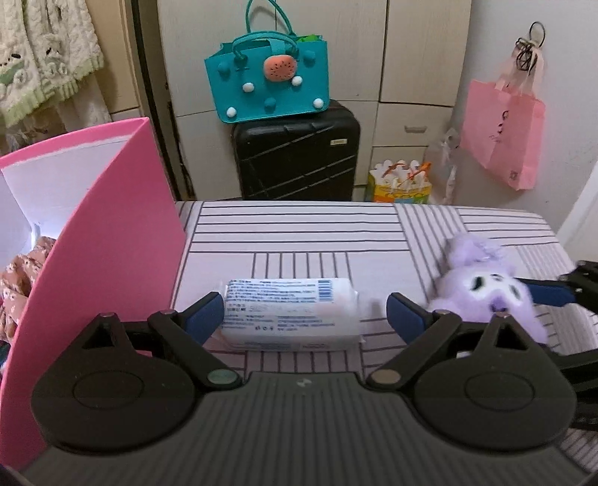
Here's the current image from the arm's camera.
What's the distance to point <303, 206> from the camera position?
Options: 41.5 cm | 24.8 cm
24.8 cm
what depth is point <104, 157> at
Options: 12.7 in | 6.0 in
6.0 in
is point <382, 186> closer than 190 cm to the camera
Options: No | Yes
Yes
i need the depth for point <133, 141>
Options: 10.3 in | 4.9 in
4.9 in
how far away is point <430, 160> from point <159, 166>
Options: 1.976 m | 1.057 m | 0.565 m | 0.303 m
1.057 m
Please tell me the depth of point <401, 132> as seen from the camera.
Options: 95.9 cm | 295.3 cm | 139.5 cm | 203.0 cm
95.9 cm
